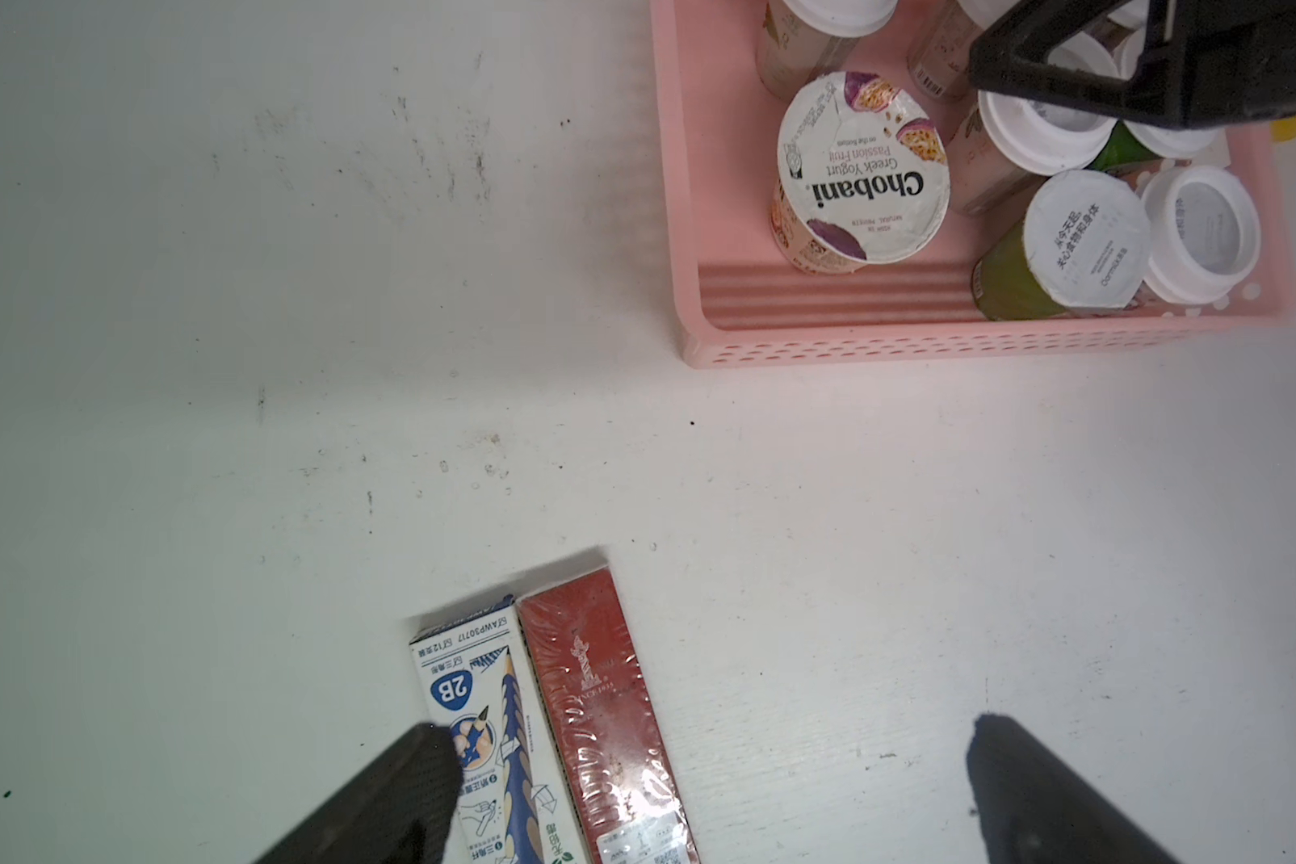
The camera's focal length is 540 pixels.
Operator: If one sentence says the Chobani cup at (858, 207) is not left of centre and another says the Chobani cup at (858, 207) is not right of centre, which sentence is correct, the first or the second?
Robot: the first
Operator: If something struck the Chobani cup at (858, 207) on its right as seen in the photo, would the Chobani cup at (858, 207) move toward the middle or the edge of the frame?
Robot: the middle
